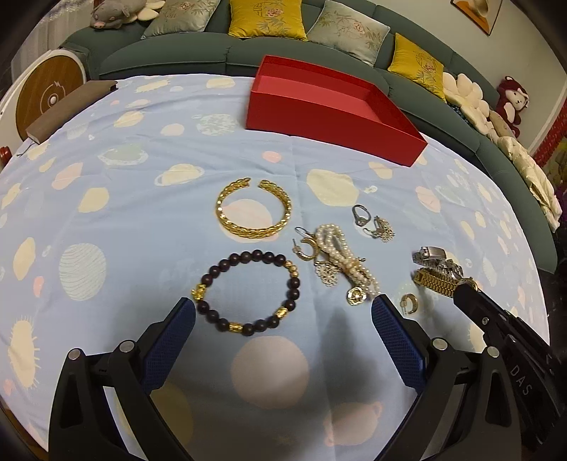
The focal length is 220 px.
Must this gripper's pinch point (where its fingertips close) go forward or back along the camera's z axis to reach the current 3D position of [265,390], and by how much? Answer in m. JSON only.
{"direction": "back", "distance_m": 0.025}

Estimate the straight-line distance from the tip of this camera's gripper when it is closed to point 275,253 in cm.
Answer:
3.5

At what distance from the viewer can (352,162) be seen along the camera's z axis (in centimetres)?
23.8

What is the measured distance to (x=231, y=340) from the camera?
0.118 meters

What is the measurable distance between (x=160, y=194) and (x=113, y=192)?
0.052m

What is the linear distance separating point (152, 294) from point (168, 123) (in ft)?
0.683

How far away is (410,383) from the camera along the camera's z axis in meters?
0.060

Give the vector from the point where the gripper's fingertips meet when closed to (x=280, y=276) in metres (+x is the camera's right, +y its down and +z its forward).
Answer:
(-0.003, -0.009, 0.017)

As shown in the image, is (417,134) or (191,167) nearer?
(191,167)

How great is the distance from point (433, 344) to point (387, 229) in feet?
0.478

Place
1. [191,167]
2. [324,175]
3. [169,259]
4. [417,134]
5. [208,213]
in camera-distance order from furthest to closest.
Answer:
[417,134] → [324,175] → [191,167] → [208,213] → [169,259]

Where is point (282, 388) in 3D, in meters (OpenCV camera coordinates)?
(-0.001, 0.088, 0.108)

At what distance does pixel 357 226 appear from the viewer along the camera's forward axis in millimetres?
187

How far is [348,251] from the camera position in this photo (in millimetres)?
158

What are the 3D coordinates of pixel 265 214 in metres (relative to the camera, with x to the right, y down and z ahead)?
(-0.015, -0.019, 0.171)

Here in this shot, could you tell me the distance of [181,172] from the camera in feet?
0.580

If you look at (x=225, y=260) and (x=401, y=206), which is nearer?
(x=225, y=260)

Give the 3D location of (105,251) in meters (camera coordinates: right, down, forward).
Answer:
(-0.134, 0.010, 0.123)

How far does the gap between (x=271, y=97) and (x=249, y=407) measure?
10.32 inches

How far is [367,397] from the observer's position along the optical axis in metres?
0.111

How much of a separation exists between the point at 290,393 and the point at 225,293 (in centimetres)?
7.5

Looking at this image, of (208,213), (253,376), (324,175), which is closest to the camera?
(253,376)

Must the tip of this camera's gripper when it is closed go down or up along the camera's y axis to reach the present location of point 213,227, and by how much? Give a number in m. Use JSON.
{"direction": "up", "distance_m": 0.043}

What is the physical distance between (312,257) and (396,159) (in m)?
0.212

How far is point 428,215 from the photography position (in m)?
0.224

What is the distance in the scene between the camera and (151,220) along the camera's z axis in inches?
5.75
